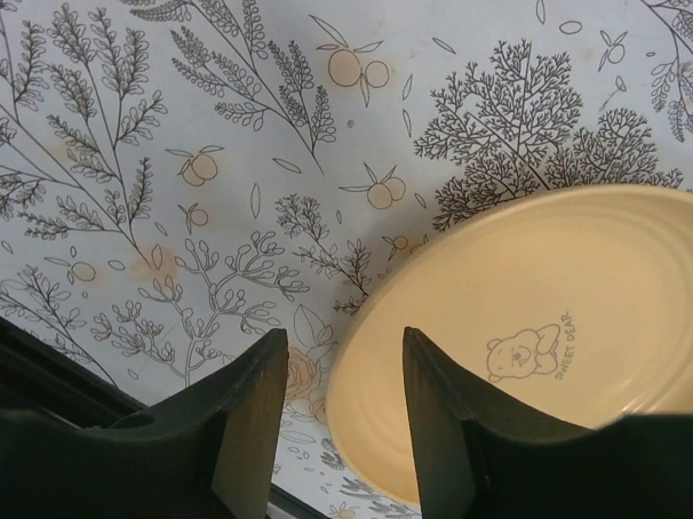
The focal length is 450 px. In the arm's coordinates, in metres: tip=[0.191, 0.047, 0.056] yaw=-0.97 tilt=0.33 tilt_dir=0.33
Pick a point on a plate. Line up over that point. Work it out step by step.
Plate: pixel (571, 296)
Where the gripper would land: (336, 266)
Offset right in the image: about 0.107 m
Offset up in the image: about -0.020 m
Image right, in the arm's axes = (cos(yaw), sin(yaw)) = (cos(-0.97), sin(-0.97)) = (0.565, -0.825)
Image up, in the arm's axes = (-sin(yaw), cos(yaw)) = (0.825, 0.565)
Move = offset right * image right + offset up * image up = 0.107 * (0.565, -0.825) + (-0.020) * (0.825, 0.565) = (0.044, -0.100) m
Target = tip + move = (0.191, 0.047) + (0.044, -0.100) = (0.235, -0.053) m
Length of the move = sqrt(0.044^2 + (-0.100)^2) = 0.109 m
Lined up before the move (within 0.02 m)? 0.109 >= 0.02, so no
